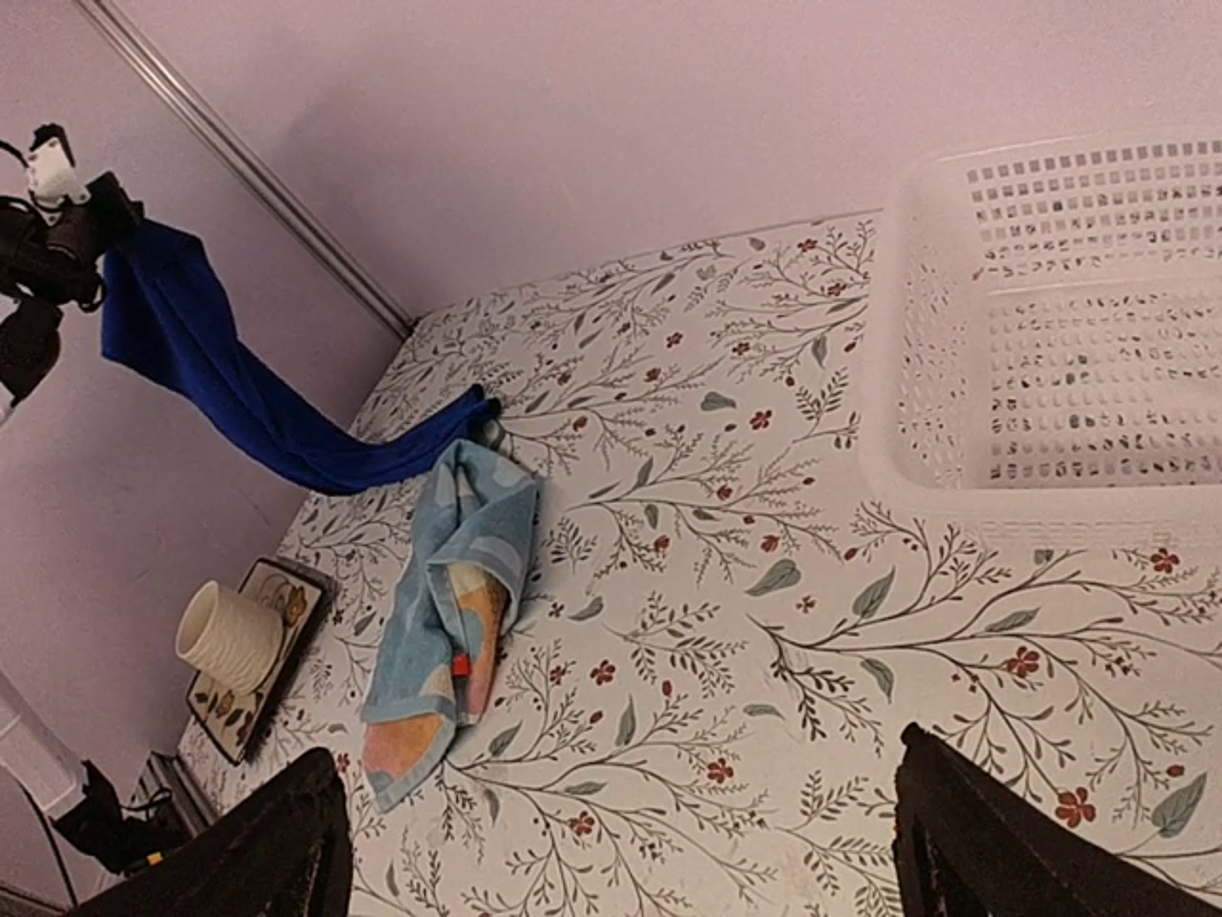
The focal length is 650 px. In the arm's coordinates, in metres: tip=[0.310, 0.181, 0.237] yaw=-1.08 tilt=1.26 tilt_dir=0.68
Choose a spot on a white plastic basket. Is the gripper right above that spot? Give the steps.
White plastic basket: at (1041, 411)
Spot straight below the gripper: (887, 870)
Offset right in the image: about 0.153 m
Offset up in the image: about 0.208 m
Image right, in the arm's axes = (cos(yaw), sin(yaw)) = (cos(-1.08), sin(-1.08)) = (0.471, -0.882)
Image up, in the arm's axes = (-sin(yaw), cos(yaw)) = (0.882, 0.471)
Move = offset right * image right + offset up * image up = 0.153 * (0.471, -0.882) + 0.208 * (0.882, 0.471) = (0.256, -0.037) m
Goal = tip + move = (0.310, 0.181) + (0.256, -0.037) = (0.566, 0.144) m
Distance to move = sqrt(0.256^2 + (-0.037)^2) = 0.259 m
Lined up (within 0.02 m)? 0.259 >= 0.02, so no
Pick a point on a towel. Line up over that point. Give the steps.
Towel: at (472, 524)
Spot straight below the gripper: (887, 870)
Offset right in the image: about -0.228 m
Offset up in the image: about 0.265 m
Image right, in the arm's axes = (cos(yaw), sin(yaw)) = (cos(-1.08), sin(-1.08)) = (0.471, -0.882)
Image up, in the arm's axes = (-sin(yaw), cos(yaw)) = (0.882, 0.471)
Move = offset right * image right + offset up * image up = -0.228 * (0.471, -0.882) + 0.265 * (0.882, 0.471) = (0.126, 0.326) m
Goal = tip + move = (0.310, 0.181) + (0.126, 0.326) = (0.436, 0.507) m
Distance to move = sqrt(0.126^2 + 0.326^2) = 0.350 m
Lined up to begin with (within 0.02 m)? 0.350 >= 0.02, so no
